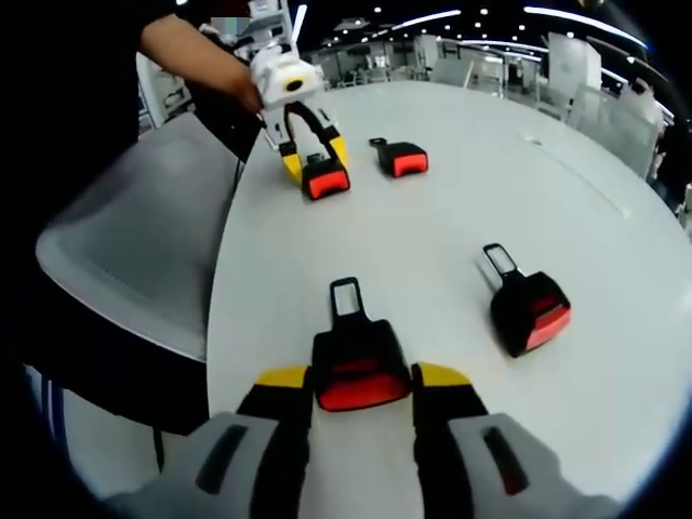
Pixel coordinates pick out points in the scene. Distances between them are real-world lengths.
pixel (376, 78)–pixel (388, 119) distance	526.0 centimeters
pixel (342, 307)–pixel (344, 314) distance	1.1 centimeters
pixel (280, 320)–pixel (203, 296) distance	11.2 centimeters
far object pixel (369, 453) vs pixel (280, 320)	pixel (280, 320)
